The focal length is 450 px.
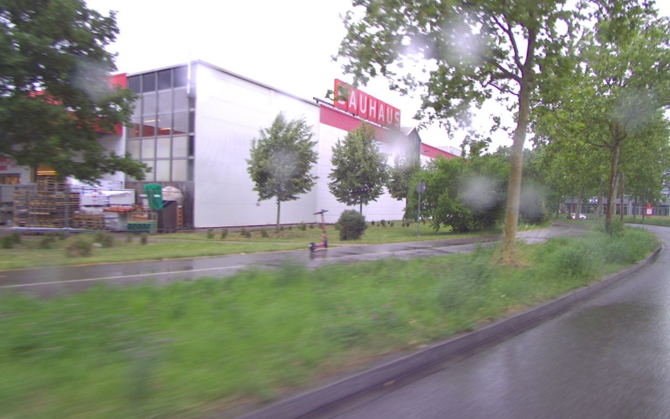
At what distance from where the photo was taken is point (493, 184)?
25788 millimetres

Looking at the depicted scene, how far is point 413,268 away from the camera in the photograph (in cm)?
948

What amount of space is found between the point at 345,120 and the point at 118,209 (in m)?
20.8

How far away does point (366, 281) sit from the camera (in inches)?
307

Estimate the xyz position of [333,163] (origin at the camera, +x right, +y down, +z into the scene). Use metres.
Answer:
(-0.14, -3.22, 32.70)

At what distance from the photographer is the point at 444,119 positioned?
15285 millimetres

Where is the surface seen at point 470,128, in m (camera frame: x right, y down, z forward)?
(4.35, -2.51, 14.59)

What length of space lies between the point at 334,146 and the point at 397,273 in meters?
28.3

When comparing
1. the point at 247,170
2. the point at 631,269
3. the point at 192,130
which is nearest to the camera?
the point at 631,269

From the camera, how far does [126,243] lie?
1654 centimetres

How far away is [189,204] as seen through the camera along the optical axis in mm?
24083

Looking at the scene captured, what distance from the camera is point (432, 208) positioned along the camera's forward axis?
3005cm

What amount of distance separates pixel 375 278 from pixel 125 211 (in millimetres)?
17636

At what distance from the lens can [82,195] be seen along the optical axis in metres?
23.7

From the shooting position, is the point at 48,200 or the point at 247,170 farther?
the point at 247,170

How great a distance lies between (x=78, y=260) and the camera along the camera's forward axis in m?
9.54

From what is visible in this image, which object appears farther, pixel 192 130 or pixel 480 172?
pixel 480 172

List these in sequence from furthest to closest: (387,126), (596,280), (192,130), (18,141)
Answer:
1. (387,126)
2. (192,130)
3. (18,141)
4. (596,280)

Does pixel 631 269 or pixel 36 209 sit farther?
pixel 36 209

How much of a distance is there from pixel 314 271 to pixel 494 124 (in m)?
8.90

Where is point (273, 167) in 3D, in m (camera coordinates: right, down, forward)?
(-3.09, -2.02, 22.50)

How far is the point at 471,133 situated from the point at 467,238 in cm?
839

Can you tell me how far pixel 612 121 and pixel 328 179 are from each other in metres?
19.7
